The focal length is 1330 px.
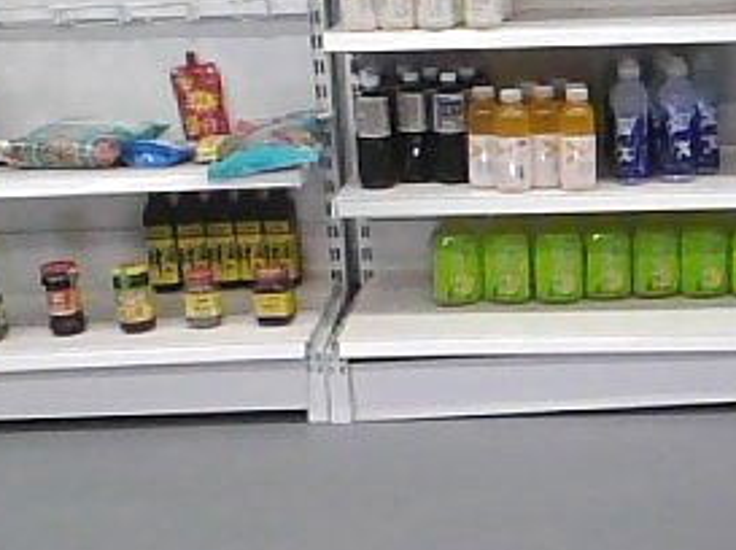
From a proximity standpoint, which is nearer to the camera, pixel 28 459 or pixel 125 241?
pixel 28 459

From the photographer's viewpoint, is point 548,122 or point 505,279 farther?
point 505,279

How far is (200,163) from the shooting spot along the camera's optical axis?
8.367 feet

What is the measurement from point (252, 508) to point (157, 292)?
0.633m

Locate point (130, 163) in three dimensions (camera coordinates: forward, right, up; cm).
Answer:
(257.6, -43.3, 20.5)

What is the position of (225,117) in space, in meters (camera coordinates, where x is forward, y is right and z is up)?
(2.742, -0.280, 0.312)

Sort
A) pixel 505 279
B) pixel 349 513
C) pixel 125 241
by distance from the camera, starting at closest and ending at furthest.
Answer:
pixel 349 513
pixel 505 279
pixel 125 241

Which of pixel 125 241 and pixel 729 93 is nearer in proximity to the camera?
pixel 729 93

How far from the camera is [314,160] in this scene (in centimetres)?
251.0

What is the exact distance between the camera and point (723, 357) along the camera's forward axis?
238.6 cm

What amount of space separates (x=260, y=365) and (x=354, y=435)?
21.7 centimetres

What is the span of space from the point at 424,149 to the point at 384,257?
31.8cm

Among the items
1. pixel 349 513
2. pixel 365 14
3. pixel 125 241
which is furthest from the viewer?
pixel 125 241

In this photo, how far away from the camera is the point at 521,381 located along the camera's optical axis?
245.8 centimetres

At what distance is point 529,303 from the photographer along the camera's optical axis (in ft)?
8.569

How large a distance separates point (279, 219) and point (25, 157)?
0.469m

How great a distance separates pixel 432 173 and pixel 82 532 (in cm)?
89.6

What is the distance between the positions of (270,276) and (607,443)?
730mm

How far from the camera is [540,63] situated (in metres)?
2.541

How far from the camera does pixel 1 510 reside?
2321 mm

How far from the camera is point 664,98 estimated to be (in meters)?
2.420

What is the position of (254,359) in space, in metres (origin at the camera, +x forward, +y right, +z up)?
(2.506, -0.207, -0.158)

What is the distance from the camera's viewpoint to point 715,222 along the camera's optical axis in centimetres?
252.9
